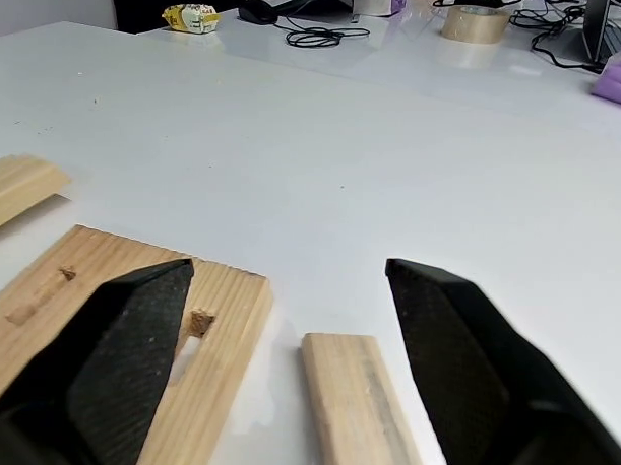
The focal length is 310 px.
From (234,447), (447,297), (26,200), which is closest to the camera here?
(447,297)

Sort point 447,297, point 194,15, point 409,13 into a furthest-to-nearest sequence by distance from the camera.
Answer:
point 409,13 → point 194,15 → point 447,297

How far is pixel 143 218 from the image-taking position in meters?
0.23

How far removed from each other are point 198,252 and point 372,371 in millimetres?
135

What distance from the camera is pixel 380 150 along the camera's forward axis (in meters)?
0.31

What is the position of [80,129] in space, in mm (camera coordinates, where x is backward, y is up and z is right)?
(-325, 110, -244)

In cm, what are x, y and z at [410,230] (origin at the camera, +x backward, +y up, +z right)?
(-23.1, 0.1, 7.3)

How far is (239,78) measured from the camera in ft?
1.46

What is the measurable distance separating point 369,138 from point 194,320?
0.845ft

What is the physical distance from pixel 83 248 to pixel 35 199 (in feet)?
0.30

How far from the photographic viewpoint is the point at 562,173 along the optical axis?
0.29 meters

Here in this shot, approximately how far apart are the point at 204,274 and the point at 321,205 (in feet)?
0.38

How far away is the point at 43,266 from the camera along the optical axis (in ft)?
0.55

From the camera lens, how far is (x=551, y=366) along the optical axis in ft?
0.18

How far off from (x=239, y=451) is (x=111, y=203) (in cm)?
20.7

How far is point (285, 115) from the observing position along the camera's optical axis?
1.202 ft

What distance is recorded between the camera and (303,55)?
53.1 cm

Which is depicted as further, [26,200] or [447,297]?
[26,200]

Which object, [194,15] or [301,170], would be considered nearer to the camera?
[301,170]

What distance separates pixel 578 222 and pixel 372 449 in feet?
0.78

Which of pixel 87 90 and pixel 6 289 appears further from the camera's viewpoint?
pixel 87 90

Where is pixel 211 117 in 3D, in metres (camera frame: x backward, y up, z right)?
(-0.357, 0.131, -0.113)

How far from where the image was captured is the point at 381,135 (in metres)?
0.34
